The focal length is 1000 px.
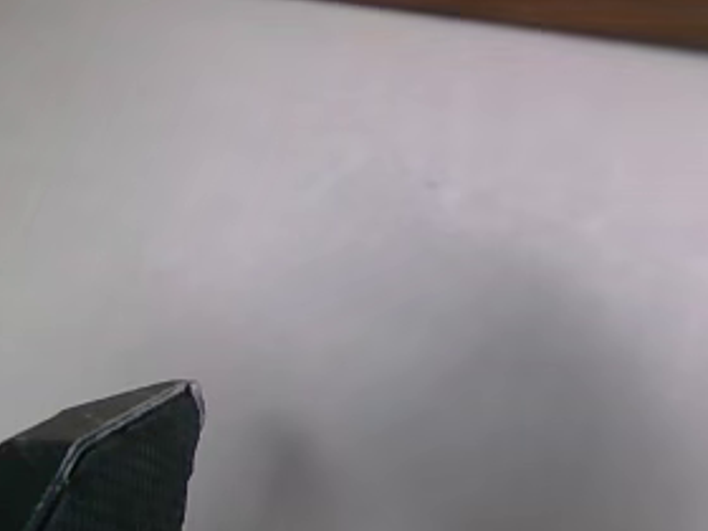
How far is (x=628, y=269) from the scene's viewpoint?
0.504 ft

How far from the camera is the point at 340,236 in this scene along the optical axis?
15.6 cm

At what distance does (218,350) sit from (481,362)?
37mm

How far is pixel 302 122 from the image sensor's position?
174 millimetres

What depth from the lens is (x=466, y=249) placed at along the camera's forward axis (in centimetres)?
15.5

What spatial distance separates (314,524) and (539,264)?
0.187ft

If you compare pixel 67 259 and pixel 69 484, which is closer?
pixel 69 484

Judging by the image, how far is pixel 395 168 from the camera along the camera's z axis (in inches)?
6.58

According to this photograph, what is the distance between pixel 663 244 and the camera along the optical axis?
0.158 metres

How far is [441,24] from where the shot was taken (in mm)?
195

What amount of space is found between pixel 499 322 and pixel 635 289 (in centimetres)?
2.3

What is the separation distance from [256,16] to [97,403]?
11.5cm

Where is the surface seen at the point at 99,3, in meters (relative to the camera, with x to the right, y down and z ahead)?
(-0.047, -0.048, 0.195)

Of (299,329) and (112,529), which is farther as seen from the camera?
(299,329)

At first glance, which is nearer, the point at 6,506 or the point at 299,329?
the point at 6,506

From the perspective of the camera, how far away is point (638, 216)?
0.162 meters

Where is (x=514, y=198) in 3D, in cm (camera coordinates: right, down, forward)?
(2.6, -1.1, 16.3)

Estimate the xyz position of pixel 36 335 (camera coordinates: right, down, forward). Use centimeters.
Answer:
(-4.3, 1.0, 14.0)

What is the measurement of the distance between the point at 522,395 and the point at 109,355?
0.185ft

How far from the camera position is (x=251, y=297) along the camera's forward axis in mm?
147

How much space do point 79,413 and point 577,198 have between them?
9.9 cm
